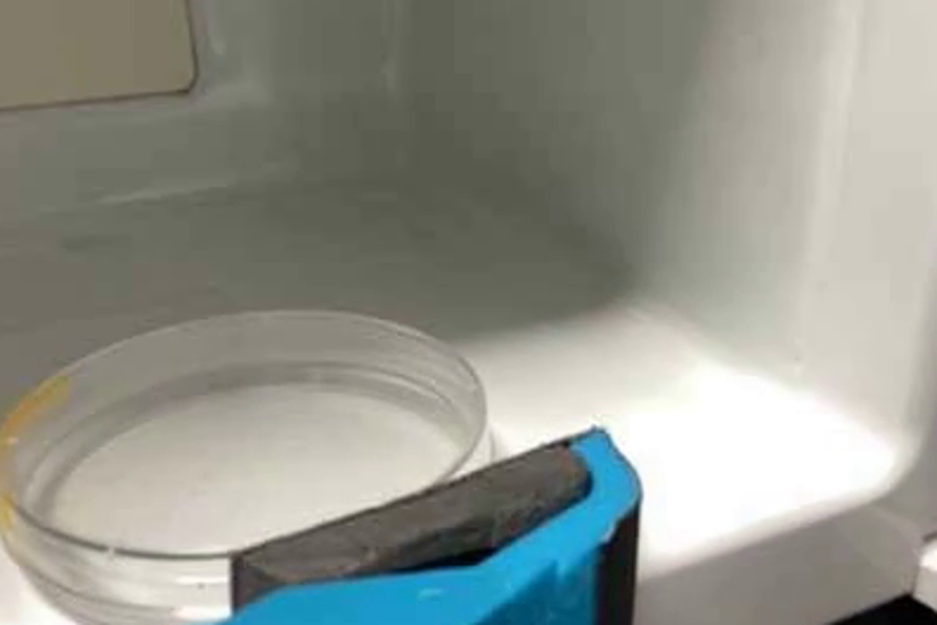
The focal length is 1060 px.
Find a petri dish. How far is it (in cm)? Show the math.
Position in the image: (202, 439)
Opposite edges: (22, 566), (414, 331)
Apparent size = √((414 − 22)² + (566 − 331)²) = 457 px
Real size ≈ 9.7 cm
Distance from the camera = focal length × real size ÷ apparent size = 1060 × 9.7 ÷ 457 = 22.5 cm
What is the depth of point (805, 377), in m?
0.24
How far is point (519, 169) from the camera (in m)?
0.36
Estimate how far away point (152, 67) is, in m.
0.40
